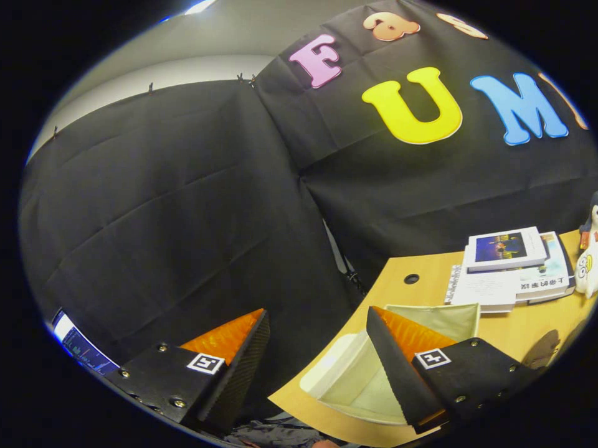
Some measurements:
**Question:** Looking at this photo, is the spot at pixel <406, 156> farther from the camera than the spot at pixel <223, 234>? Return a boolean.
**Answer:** False

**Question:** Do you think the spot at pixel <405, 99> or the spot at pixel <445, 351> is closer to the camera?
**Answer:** The spot at pixel <445, 351>

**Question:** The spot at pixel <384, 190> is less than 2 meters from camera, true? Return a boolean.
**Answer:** True

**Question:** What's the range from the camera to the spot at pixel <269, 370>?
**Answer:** 0.701 meters

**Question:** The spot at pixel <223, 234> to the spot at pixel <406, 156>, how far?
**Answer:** 0.761 meters

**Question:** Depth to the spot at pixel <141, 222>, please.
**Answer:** 0.562 meters

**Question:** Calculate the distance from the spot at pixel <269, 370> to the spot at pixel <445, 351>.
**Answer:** 0.978 meters

